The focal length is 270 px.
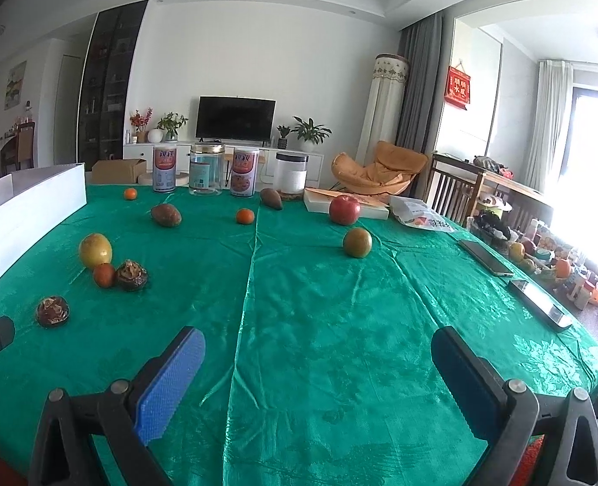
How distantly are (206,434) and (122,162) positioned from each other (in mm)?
2916

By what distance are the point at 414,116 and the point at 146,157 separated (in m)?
2.87

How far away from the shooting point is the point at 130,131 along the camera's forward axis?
248.2 cm

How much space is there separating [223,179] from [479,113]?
2.72 meters

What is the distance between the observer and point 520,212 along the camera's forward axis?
2270mm

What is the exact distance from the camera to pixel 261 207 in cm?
58.8

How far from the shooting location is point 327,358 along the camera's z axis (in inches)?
8.98

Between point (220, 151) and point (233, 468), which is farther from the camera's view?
point (220, 151)

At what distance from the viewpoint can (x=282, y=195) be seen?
2.165 feet

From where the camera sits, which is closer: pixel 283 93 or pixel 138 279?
pixel 138 279

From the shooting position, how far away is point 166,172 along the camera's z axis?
0.58 m

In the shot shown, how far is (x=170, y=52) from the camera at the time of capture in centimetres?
220.3

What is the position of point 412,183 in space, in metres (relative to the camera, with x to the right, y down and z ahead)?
(1.093, -0.588, 2.409)

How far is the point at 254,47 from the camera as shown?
7.678 ft

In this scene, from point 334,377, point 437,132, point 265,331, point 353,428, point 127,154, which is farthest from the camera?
point 127,154

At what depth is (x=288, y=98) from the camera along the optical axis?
2633 mm

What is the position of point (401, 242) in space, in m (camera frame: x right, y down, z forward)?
(0.208, -0.002, 0.520)

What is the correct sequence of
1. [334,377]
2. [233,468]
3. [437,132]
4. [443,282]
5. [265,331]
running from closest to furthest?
[233,468] < [334,377] < [265,331] < [443,282] < [437,132]

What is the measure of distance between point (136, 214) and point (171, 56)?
2921 mm

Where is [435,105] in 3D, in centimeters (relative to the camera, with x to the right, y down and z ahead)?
(126.7, -133.0, 207.4)

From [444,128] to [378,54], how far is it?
1.25 meters

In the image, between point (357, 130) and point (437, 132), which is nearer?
point (437, 132)

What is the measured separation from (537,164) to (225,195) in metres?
3.22
